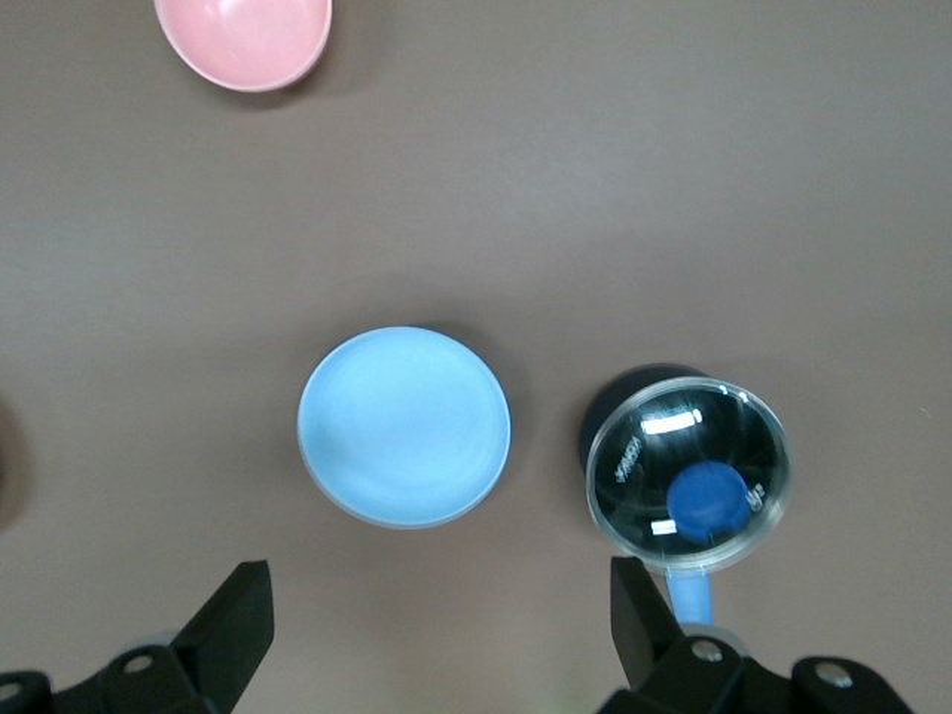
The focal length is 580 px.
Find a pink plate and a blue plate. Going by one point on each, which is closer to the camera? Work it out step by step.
Pink plate: at (249, 45), depth ≈ 48.8 cm
Blue plate: at (405, 412), depth ≈ 55.9 cm
Depths: 48.8 < 55.9
Closer to the camera: pink plate
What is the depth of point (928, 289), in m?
0.525
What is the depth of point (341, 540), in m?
0.591
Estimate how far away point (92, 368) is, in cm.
55.7
